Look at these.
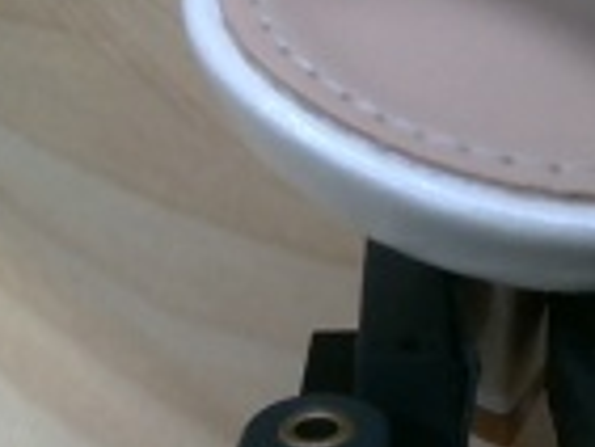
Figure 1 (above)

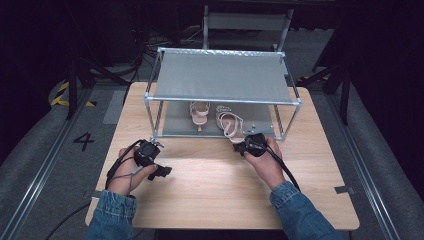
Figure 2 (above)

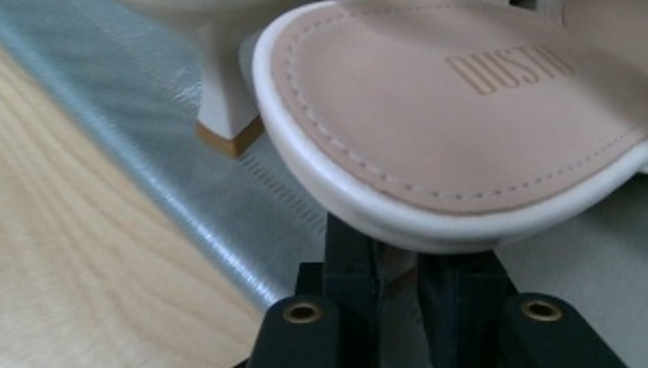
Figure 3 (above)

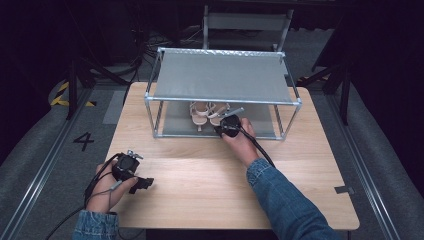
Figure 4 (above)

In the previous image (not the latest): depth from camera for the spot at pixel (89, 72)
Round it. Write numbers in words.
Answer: Six inches
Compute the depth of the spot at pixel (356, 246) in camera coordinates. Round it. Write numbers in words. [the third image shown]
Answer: Three inches
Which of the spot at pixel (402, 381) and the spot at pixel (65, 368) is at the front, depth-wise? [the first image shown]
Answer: The spot at pixel (402, 381)
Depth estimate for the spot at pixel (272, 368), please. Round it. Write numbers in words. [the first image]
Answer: Six inches
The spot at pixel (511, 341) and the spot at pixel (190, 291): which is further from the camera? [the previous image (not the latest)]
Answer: The spot at pixel (190, 291)
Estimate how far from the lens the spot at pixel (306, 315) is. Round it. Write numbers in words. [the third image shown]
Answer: Three inches
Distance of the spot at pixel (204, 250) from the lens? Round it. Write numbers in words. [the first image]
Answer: Six inches
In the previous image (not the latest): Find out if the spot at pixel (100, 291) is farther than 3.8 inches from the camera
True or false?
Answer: True
